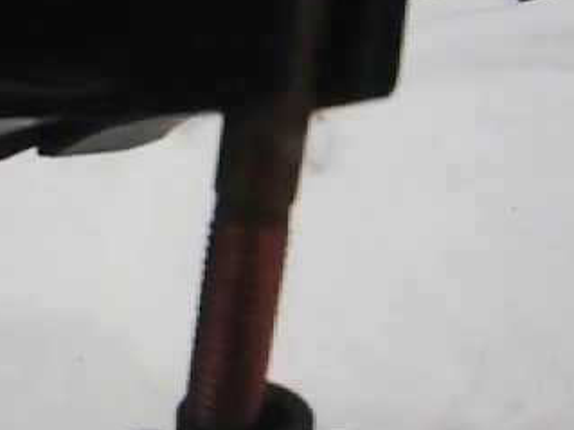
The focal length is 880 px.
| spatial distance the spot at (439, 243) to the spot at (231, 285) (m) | 0.416 |
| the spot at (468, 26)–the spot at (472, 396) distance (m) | 0.354 |
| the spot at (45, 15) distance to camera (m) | 0.098 |
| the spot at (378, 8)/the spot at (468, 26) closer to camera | spot at (378, 8) |
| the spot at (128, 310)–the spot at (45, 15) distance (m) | 0.407 |
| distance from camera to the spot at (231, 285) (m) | 0.098 |
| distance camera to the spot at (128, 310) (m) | 0.493 |
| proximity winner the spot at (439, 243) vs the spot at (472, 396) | spot at (472, 396) |
